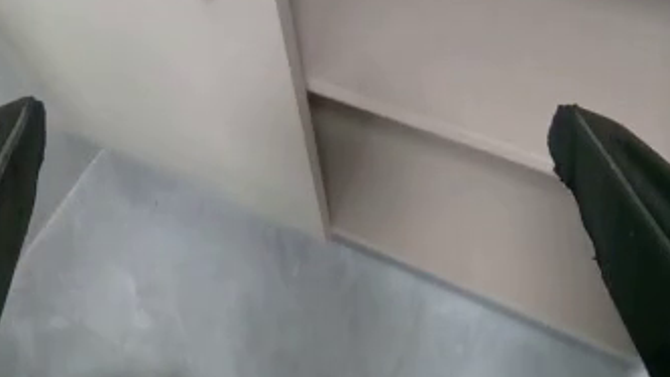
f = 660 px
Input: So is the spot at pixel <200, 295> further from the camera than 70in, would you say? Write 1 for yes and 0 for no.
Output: 0
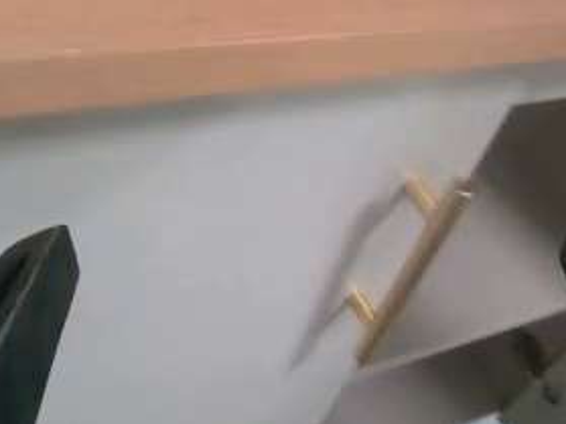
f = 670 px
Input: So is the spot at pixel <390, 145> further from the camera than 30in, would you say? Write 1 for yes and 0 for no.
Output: 0
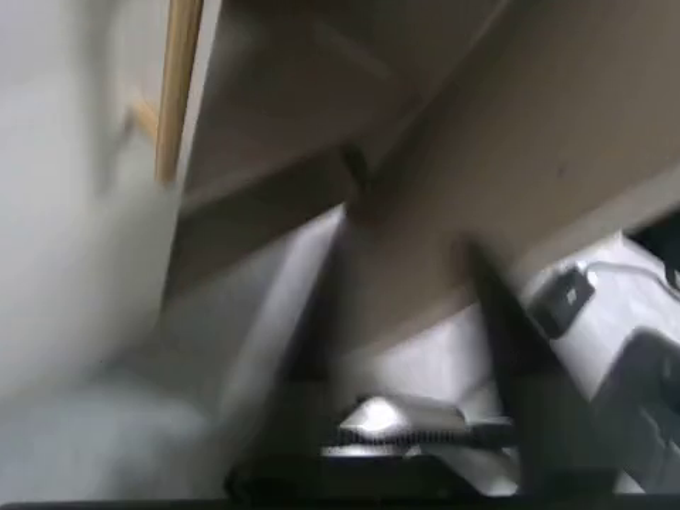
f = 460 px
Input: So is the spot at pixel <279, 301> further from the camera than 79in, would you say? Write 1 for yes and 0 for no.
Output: 0
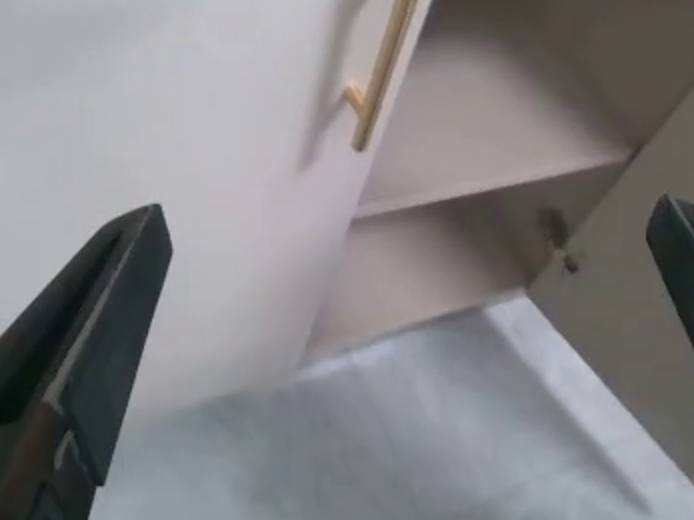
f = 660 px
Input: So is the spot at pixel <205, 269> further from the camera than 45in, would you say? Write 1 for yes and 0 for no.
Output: 0
